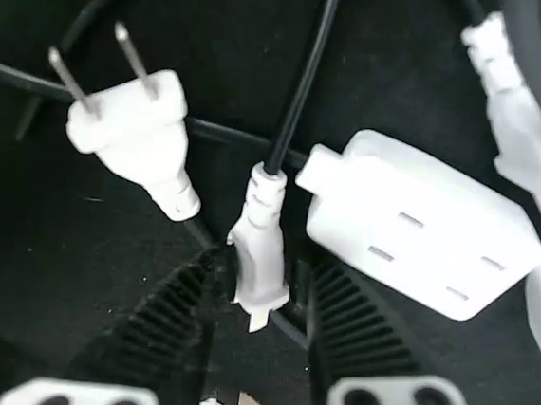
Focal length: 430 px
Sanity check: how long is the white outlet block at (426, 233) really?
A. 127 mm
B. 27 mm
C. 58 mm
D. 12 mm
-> C. 58 mm
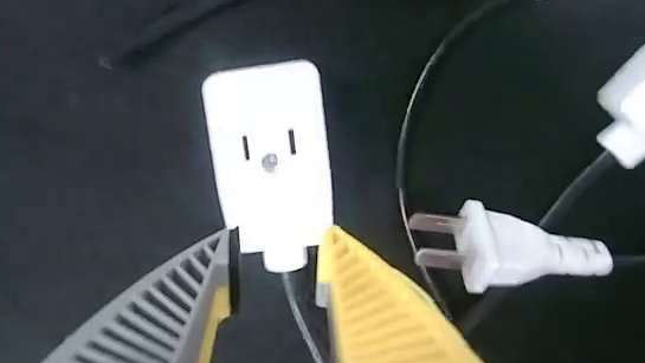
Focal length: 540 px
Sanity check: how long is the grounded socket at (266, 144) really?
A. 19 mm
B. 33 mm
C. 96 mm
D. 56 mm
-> D. 56 mm
